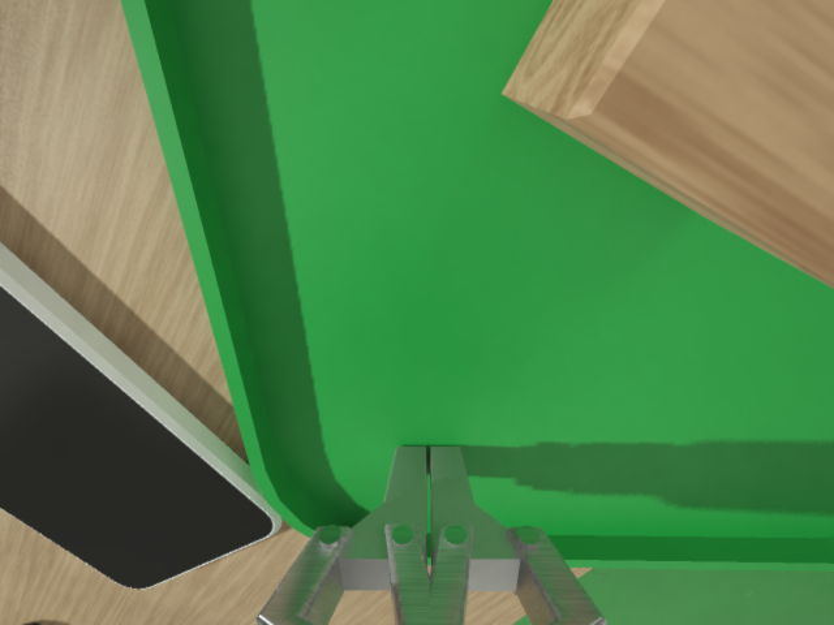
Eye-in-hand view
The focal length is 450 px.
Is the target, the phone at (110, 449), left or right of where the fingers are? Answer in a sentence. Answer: Horizontally, the phone at (110, 449) is offset from the gripper to the left.
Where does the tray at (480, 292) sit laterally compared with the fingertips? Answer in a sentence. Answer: The off-center distance of the tray at (480, 292) from the gripper centerline is 1.1 cm right.
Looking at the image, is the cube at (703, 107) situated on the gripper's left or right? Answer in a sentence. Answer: To reach the cube at (703, 107), the hand has to go right.
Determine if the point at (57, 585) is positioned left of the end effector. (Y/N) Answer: Y
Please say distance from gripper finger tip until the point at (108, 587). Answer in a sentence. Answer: The distance separating the point at (108, 587) from the fingertips is 13.5 cm.
